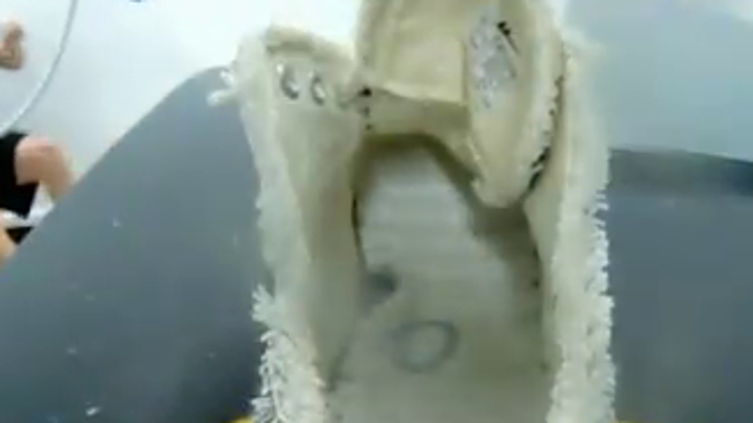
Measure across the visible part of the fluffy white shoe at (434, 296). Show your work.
True span ≈ 7.6 cm
Edge pixels: (254, 309), (607, 285)
Apparent span = √((607 - 254)² + (309 - 285)²) = 354 px
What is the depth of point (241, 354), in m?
0.153
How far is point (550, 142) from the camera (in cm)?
12.1
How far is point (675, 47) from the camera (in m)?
0.351
